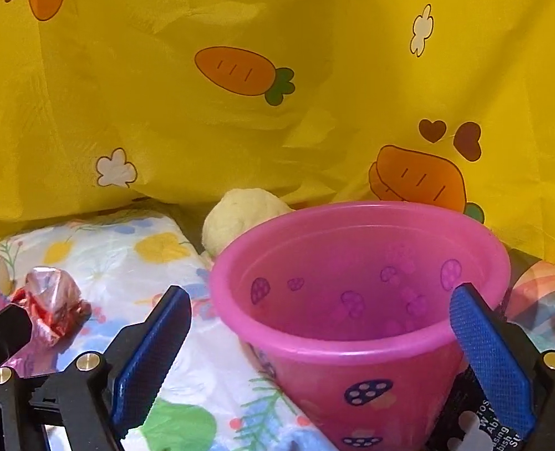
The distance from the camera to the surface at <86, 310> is 33.9 centimeters.
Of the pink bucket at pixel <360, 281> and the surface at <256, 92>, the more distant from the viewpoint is the surface at <256, 92>.
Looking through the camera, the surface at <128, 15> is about 43.4 centimeters away.
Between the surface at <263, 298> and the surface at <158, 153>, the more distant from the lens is the surface at <158, 153>.
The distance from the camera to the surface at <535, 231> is 31.9 centimeters.
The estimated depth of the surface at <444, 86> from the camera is 35.2 centimeters.
